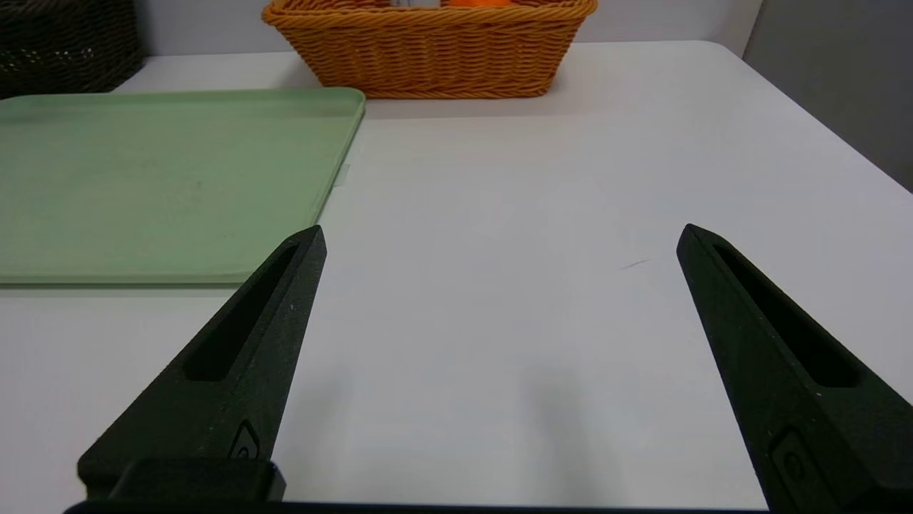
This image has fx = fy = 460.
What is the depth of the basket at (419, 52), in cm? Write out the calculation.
True size ≈ 24.5 cm
Opposite edges: (294, 49), (567, 49)
Size in pixels = 567 − 294 = 273 px
Distance = focal length × true size ÷ size in pixels = 460 × 24.5 ÷ 273 = 41.3 cm
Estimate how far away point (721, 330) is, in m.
0.10
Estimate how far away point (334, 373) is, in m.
0.22
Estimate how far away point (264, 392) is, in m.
0.08
